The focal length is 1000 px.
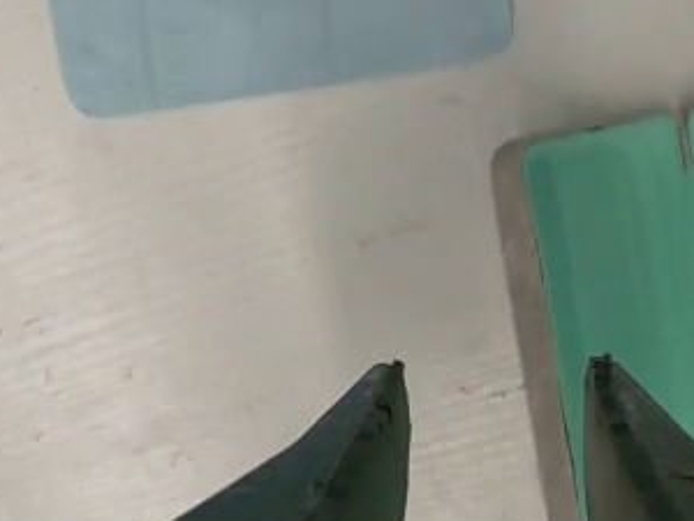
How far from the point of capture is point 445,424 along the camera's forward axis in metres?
0.331

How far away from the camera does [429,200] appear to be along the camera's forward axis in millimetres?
322

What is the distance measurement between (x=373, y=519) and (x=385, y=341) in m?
0.225

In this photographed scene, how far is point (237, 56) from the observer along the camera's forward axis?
0.320 meters

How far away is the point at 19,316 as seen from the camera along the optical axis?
33.6cm

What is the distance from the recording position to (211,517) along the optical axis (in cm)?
8.8

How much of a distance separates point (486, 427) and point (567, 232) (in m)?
0.076

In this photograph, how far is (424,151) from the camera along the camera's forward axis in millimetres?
320

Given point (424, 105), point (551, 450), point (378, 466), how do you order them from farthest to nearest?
point (424, 105), point (551, 450), point (378, 466)

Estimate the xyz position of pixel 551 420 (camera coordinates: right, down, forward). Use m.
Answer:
(0.061, 0.047, 0.289)

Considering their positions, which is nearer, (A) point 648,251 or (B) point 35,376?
(A) point 648,251

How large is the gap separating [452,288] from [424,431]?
0.161 ft

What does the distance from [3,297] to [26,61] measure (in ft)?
0.243

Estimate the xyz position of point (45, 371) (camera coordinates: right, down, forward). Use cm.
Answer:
(-9.4, 3.6, 33.7)

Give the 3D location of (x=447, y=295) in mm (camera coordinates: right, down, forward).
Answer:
(34, 11, 325)

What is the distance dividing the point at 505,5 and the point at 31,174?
0.157 meters

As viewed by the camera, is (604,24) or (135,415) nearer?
(604,24)

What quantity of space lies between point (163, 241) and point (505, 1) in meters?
0.132

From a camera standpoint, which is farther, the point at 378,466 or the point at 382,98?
the point at 382,98

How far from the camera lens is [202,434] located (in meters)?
0.337

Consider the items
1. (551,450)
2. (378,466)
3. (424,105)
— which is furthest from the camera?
(424,105)

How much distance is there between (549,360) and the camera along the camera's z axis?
28.2 centimetres

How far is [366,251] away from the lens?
1.067 feet
